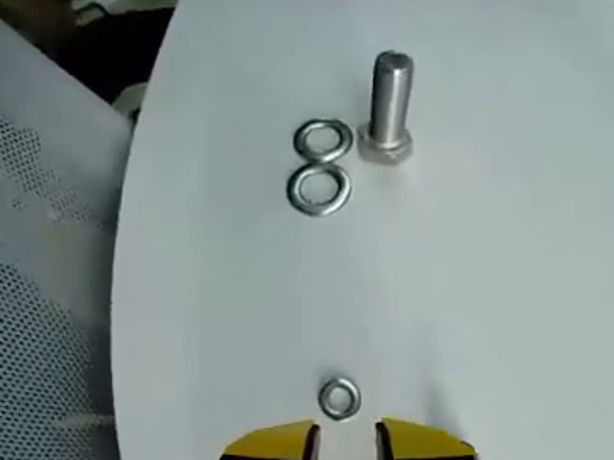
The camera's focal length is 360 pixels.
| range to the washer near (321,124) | 8.6 in |
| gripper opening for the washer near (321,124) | 1.5 in |
